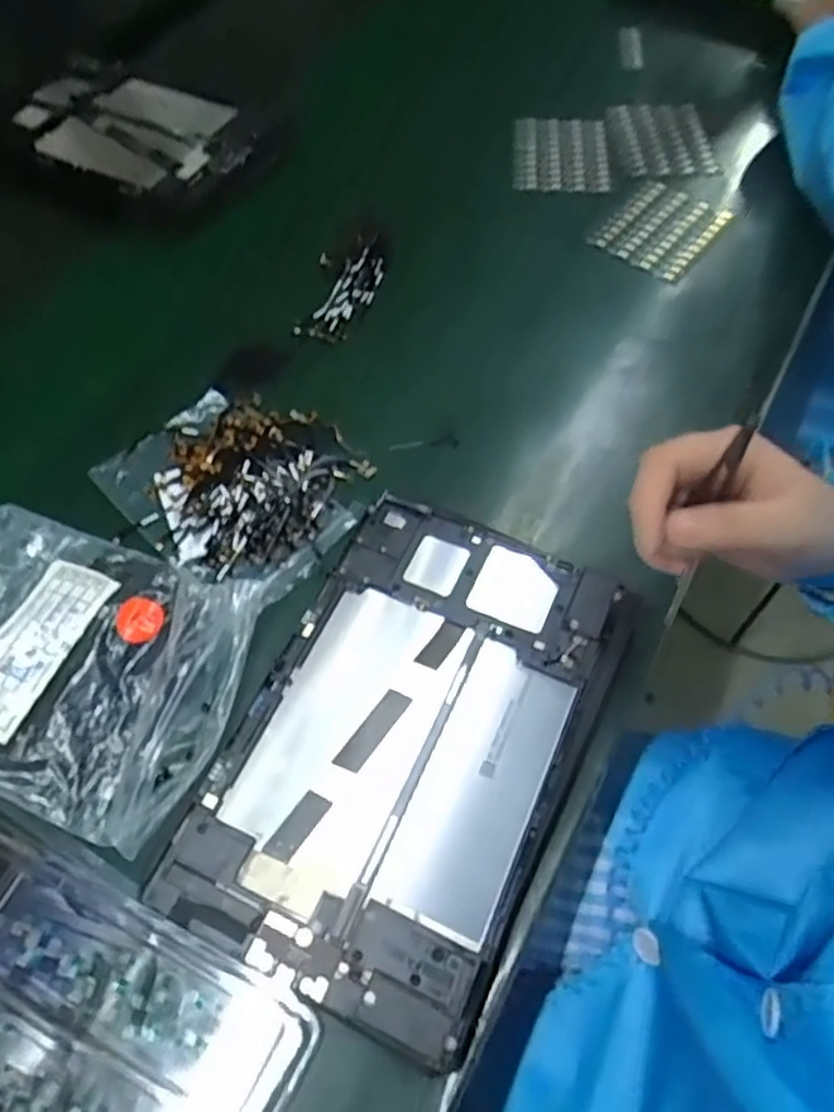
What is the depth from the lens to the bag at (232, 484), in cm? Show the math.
Edges: (150, 548), (333, 426)
Actual size parallel to the image plane ~ 13.7 cm
Size in pixels = sqrt((333 - 150)**2 + (548 - 426)**2) = 220 px
Focal length ~ 750 px
Depth = focal length * actual size / size in pixels = 750 * 13.7 / 220 = 46.7 cm
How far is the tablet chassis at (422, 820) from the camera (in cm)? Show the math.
Edges: (530, 546), (303, 999)
Actual size parallel to the image plane ~ 24.4 cm
Size in pixels = sqrt((530 - 303)**2 + (999 - 546)**2) = 507 px
Depth = focal length * actual size / size in pixels = 750 * 24.4 / 507 = 36.1 cm
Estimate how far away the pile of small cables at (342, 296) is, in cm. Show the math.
Edges: (373, 233), (332, 343)
Actual size parallel to the image plane ~ 8.7 cm
Size in pixels = sqrt((373 - 332)**2 + (343 - 233)**2) = 117 px
Depth = focal length * actual size / size in pixels = 750 * 8.7 / 117 = 55.8 cm
